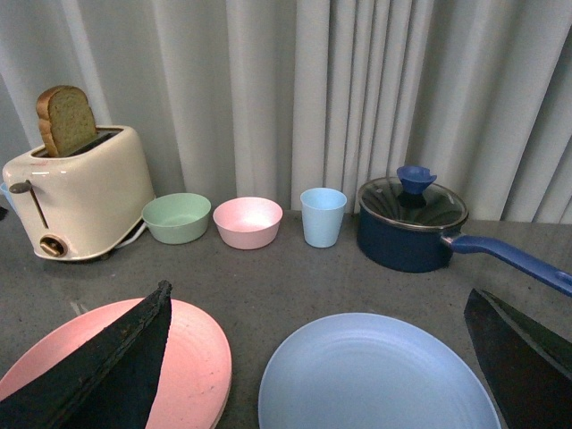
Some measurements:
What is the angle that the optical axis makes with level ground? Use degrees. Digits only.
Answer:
30
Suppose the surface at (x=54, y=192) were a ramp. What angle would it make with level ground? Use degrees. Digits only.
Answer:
86
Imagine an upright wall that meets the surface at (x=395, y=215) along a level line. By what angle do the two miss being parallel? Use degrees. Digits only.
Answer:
88
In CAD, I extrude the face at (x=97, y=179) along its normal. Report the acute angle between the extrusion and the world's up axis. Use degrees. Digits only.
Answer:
87
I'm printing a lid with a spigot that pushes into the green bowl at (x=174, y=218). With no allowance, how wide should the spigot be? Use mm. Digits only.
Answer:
106
